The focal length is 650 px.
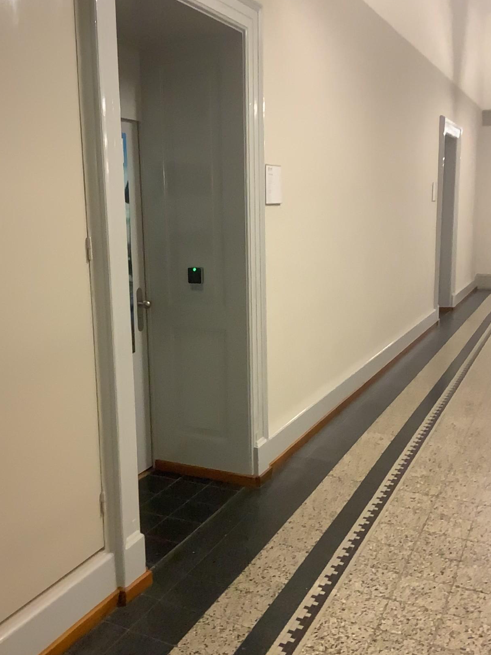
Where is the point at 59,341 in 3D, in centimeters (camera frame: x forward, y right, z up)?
(218, -63, -5)

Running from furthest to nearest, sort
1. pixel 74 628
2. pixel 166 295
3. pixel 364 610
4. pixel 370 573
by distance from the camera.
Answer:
pixel 166 295 → pixel 370 573 → pixel 364 610 → pixel 74 628

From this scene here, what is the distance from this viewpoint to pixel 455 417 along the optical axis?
4.56 m

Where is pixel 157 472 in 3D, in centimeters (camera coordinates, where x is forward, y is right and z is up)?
(379, -52, -85)

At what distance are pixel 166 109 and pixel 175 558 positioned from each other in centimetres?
224

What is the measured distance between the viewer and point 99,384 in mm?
2370

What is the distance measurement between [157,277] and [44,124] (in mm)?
1661

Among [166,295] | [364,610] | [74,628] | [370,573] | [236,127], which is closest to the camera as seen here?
[74,628]

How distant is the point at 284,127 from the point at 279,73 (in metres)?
0.30

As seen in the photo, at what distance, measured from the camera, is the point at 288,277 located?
3.94 m

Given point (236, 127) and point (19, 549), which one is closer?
point (19, 549)

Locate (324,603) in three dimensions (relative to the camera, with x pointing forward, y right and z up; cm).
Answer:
(250, 30, -106)

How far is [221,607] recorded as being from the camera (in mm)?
2484

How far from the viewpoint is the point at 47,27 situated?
2014 mm

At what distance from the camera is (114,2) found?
2.58 meters

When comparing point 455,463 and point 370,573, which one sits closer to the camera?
point 370,573

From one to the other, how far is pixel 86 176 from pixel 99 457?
102 cm

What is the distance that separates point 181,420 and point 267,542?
101 cm

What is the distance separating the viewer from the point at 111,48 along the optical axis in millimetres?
2232

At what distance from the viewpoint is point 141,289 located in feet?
12.3

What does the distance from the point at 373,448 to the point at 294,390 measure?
2.00 feet

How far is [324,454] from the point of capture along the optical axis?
4.00 metres

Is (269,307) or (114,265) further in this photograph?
(269,307)
